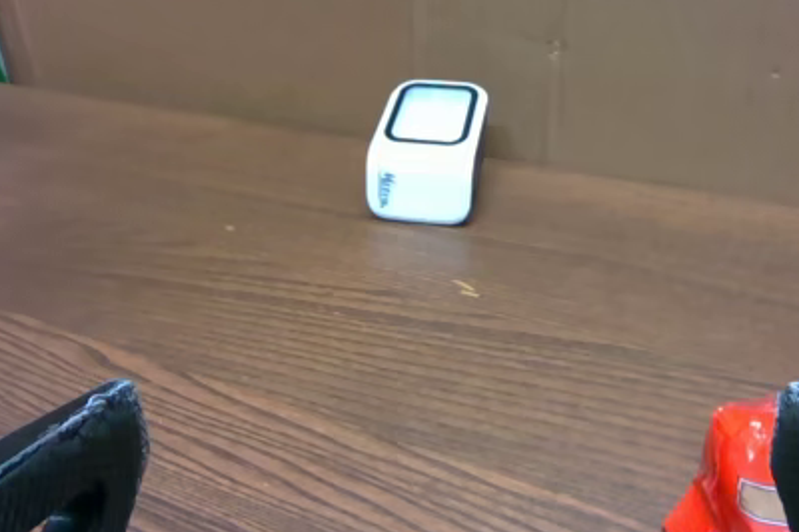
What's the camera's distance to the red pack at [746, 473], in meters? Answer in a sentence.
The depth of the red pack at [746, 473] is 0.25m.
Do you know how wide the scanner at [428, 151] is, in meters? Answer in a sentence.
A grasp on the scanner at [428, 151] requires a jaw opening of about 0.09m.
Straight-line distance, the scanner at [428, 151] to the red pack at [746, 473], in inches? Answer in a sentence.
The direct distance between the scanner at [428, 151] and the red pack at [746, 473] works out to 14in.
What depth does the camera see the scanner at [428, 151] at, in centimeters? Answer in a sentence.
In this image, the depth of the scanner at [428, 151] is roughly 53cm.
